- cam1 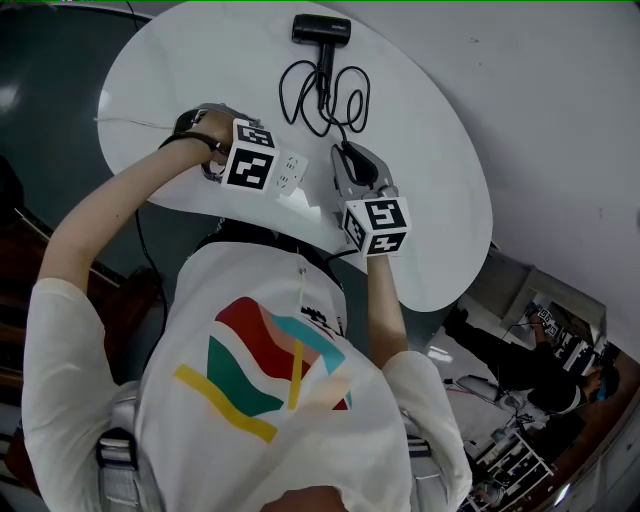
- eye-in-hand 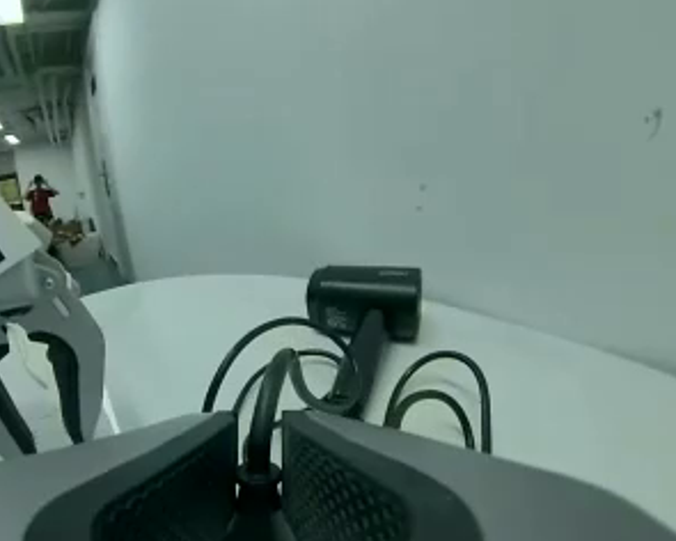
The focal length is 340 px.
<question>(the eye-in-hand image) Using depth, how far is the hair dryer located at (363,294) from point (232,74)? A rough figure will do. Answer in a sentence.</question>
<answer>The vector from the hair dryer located at (363,294) to point (232,74) has a length of 59 cm.</answer>
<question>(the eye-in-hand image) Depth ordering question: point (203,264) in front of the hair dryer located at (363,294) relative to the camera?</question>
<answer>No.</answer>
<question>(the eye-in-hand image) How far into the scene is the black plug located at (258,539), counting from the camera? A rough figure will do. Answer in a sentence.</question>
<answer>The camera sees the black plug located at (258,539) at a depth of 9 cm.</answer>
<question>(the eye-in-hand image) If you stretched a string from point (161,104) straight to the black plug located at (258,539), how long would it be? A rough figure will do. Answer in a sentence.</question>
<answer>A straight line from point (161,104) to the black plug located at (258,539) would be 128 cm long.</answer>
